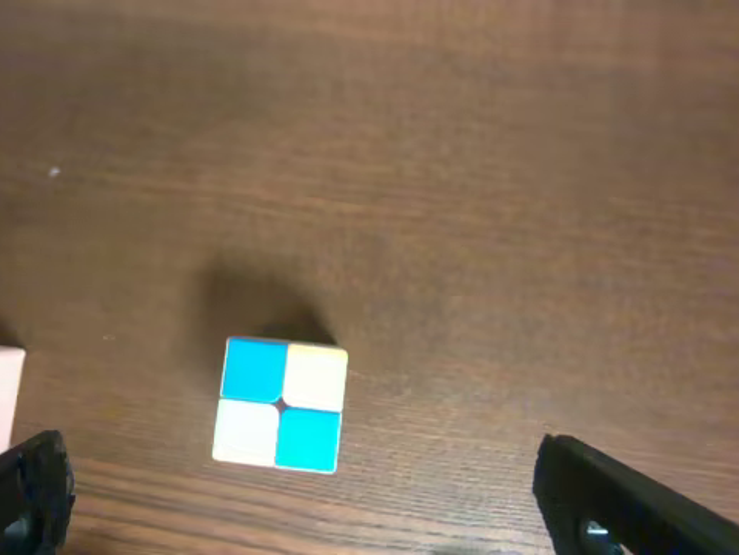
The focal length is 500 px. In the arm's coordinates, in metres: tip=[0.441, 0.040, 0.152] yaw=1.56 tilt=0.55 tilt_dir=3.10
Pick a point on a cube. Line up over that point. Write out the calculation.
Cube: pixel (284, 384)
Where the gripper would land: (304, 395)
Offset right in the image ≈ -0.008 m
Offset up in the image ≈ 0.004 m
Image right, in the arm's axes = (cos(yaw), sin(yaw)) = (cos(1.56), sin(1.56)) = (0.011, 1.000)
Image up, in the arm's axes = (-sin(yaw), cos(yaw)) = (-1.000, 0.011)
Move = offset right · image right + offset up · image up = -0.008 · (0.011, 1.000) + 0.004 · (-1.000, 0.011) = (-0.004, -0.008) m
Target = tip + move = (0.441, 0.040) + (-0.004, -0.008) = (0.437, 0.032) m
Length of the move = √((-0.004)² + (-0.008)²) = 0.009 m
Lined up before moving (within 0.02 m)? 0.009 < 0.02, so yes
